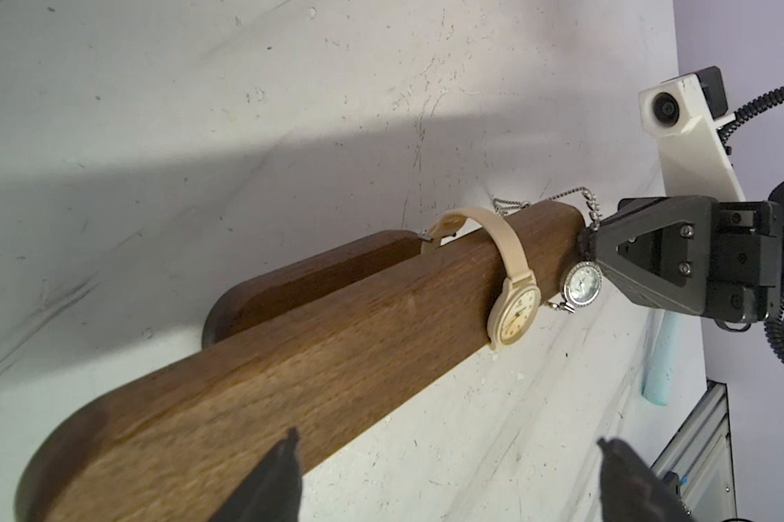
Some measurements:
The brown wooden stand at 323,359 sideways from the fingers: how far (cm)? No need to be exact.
left by 4 cm
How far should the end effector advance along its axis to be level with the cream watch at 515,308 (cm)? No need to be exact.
~11 cm
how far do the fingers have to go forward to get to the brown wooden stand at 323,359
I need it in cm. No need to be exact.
~5 cm
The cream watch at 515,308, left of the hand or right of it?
right
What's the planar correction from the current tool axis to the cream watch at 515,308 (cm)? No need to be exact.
right by 3 cm and down by 5 cm
